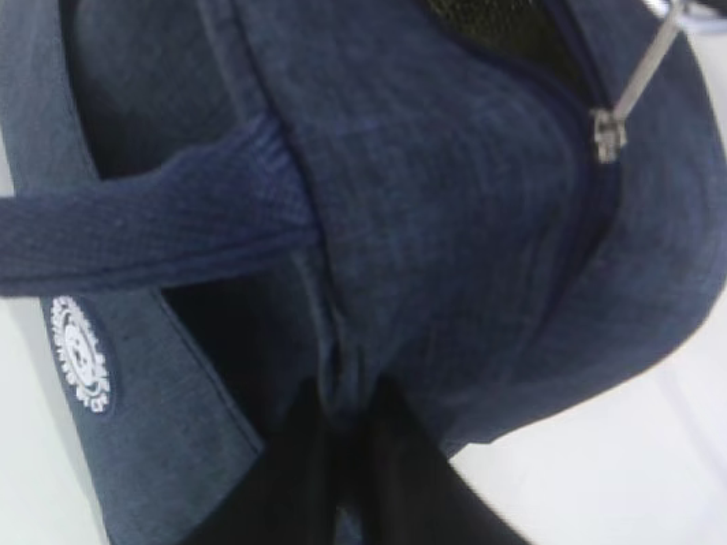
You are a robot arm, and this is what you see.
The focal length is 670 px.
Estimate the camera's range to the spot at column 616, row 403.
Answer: Close to 39.8 cm.
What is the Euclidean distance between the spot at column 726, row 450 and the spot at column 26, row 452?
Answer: Straight line: 38.6 cm.
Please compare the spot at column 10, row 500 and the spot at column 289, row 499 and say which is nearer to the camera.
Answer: The spot at column 289, row 499 is closest.
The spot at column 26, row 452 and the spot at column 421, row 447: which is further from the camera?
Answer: I'd go with the spot at column 26, row 452.
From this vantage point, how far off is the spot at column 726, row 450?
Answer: Its depth is about 42.2 cm.
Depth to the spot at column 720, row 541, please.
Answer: Depth: 39.9 cm.
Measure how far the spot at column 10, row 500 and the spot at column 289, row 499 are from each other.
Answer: roughly 22.9 cm
